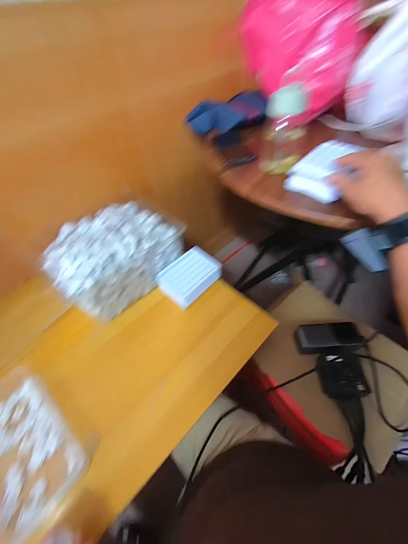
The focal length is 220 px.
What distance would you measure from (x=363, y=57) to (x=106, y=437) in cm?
102.9

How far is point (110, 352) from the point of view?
49.4 cm

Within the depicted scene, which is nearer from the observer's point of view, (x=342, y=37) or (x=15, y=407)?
(x=15, y=407)

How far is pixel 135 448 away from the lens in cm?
37.6

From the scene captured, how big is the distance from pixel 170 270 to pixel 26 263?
421 millimetres

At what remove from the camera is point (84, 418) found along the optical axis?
0.40 m

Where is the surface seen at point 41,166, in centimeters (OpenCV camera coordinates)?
(-44.5, -28.9, 59.6)

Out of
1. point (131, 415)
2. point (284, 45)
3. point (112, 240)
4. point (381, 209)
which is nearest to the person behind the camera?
point (381, 209)

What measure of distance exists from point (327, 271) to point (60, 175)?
1.20 metres

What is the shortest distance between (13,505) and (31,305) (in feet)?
1.29

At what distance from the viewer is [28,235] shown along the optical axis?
600 millimetres

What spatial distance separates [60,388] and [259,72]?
901 millimetres

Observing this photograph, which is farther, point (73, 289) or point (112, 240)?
point (112, 240)

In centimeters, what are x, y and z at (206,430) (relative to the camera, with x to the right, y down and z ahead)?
(0.4, 32.5, 44.5)

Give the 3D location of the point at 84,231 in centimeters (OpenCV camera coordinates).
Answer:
(-29.3, -10.0, 53.2)

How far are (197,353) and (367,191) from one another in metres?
0.42

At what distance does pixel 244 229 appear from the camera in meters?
1.31

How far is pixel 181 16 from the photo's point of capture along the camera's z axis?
0.61 m

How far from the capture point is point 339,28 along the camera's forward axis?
472 millimetres

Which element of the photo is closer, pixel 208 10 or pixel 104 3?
pixel 104 3

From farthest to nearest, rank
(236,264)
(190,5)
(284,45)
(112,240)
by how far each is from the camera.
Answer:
1. (236,264)
2. (190,5)
3. (284,45)
4. (112,240)

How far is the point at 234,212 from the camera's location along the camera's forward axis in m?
1.28

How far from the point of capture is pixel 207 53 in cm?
66.8
